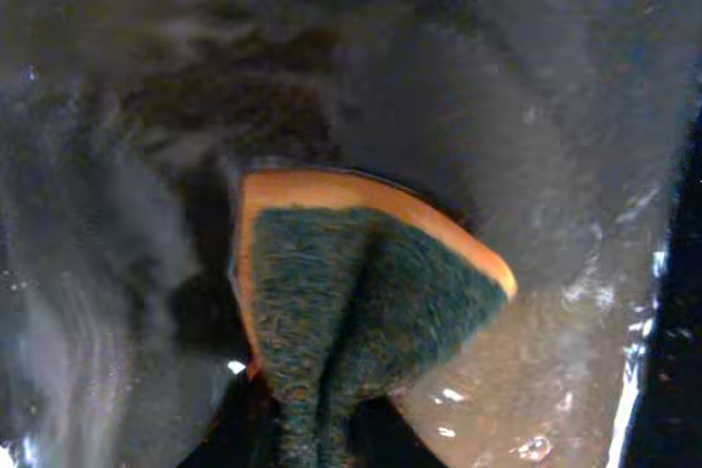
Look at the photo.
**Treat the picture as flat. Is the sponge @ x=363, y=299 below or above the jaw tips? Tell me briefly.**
The sponge @ x=363, y=299 appears above the jaw tips in the picture.

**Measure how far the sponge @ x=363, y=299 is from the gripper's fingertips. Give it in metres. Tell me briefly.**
The Euclidean distance from the gripper fingertips to the sponge @ x=363, y=299 is 0.023 m.

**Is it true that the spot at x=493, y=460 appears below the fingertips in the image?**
Yes.

